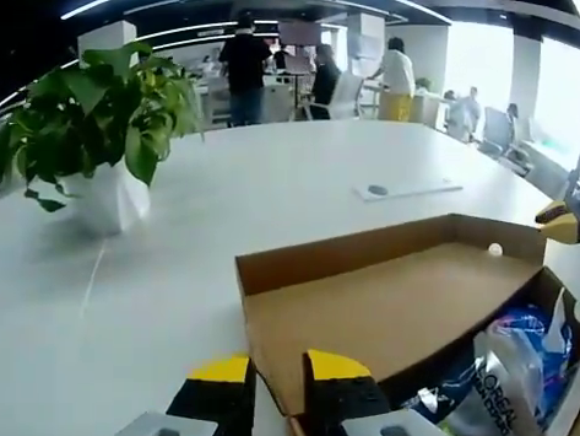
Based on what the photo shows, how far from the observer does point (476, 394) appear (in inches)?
4.61

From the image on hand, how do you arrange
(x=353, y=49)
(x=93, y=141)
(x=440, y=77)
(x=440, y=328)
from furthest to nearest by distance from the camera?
(x=440, y=77), (x=353, y=49), (x=93, y=141), (x=440, y=328)

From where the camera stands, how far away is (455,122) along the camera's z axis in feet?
10.980

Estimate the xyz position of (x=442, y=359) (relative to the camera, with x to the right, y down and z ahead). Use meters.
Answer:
(0.107, 0.095, 0.137)

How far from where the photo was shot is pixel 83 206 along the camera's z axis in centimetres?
32.1

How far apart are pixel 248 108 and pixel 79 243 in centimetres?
251.7

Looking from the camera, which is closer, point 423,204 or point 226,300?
point 226,300

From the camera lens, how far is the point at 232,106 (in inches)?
100.78

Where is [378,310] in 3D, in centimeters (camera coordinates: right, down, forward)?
(7.1, 7.2, 18.8)

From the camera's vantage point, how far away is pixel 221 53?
2.204 metres

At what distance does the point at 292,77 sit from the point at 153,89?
2858 millimetres

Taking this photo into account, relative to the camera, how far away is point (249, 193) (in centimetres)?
46.7

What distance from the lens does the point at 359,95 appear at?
2.513 meters

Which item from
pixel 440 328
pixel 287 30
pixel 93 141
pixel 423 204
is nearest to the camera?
pixel 440 328

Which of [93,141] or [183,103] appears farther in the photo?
[183,103]

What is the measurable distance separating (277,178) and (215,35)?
624.4cm

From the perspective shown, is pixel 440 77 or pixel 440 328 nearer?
pixel 440 328

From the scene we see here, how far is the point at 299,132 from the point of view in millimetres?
828

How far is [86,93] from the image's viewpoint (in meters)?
0.192

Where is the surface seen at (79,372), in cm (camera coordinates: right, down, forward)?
(-22.1, 15.6, 16.5)

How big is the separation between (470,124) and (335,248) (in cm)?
420.7

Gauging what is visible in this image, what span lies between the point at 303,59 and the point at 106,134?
3075 millimetres

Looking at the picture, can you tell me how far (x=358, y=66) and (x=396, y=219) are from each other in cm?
379.8
